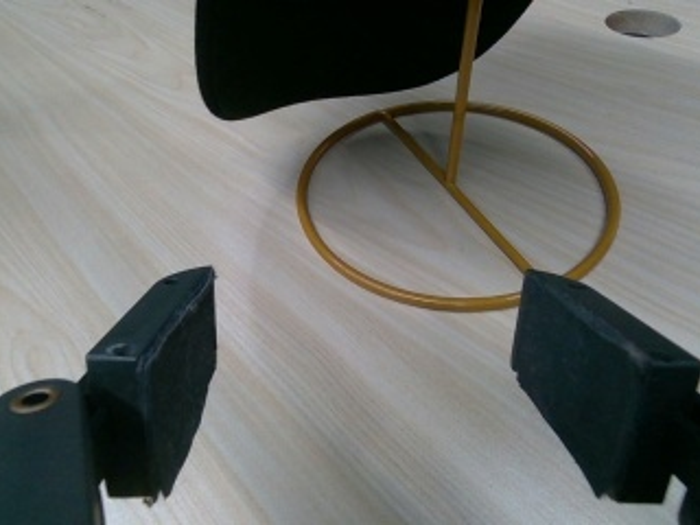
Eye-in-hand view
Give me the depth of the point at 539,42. 0.358 meters
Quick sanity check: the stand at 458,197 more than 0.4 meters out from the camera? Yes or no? No
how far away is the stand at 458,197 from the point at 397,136 0.065 meters
